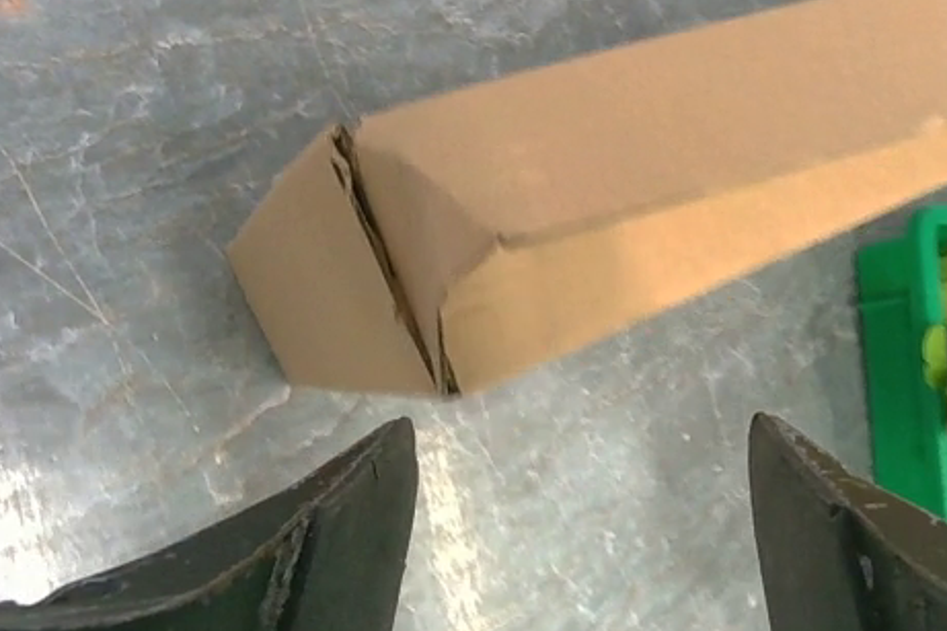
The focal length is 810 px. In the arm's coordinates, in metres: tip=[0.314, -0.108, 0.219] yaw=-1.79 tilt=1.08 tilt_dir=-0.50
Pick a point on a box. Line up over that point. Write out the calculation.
Box: pixel (452, 241)
Where the gripper would land: (352, 442)
Offset right in the image ≈ -0.023 m (measured parallel to the ground, though from here the point appears right of the landing spot)
Offset up in the image ≈ 0.035 m
Image right, in the arm's axes = (cos(yaw), sin(yaw)) = (cos(-1.79), sin(-1.79)) = (-0.217, -0.976)
Image up, in the arm's axes = (-sin(yaw), cos(yaw)) = (0.976, -0.217)
Move = offset right * image right + offset up * image up = -0.023 * (-0.217, -0.976) + 0.035 * (0.976, -0.217) = (0.039, 0.015) m
Goal = tip + move = (0.314, -0.108) + (0.039, 0.015) = (0.353, -0.093) m
Length of the move = sqrt(0.039^2 + 0.015^2) = 0.042 m
Lined up already (within 0.02 m)? 0.042 >= 0.02, so no
